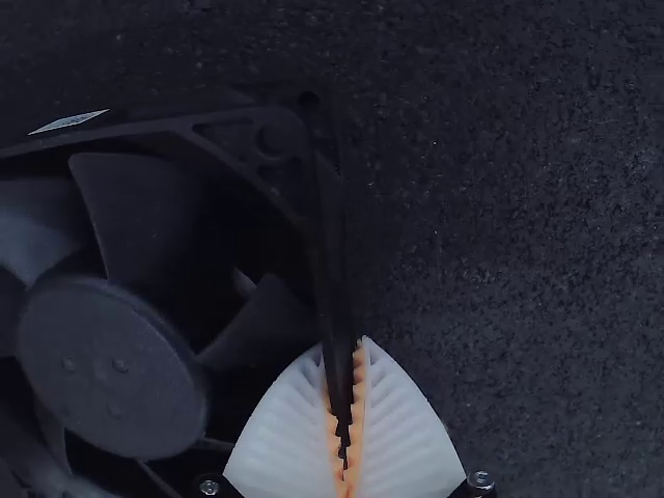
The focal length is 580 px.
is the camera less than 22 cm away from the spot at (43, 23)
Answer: yes
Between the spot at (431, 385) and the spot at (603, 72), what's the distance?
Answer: 8.2 cm
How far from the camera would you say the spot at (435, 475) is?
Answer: 10.4 cm
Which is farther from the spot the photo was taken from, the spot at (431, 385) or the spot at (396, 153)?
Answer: the spot at (431, 385)
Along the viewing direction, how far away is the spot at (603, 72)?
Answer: 9.5 cm
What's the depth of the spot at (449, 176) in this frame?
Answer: 10.9 cm
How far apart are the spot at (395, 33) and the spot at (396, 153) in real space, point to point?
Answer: 2.4 cm
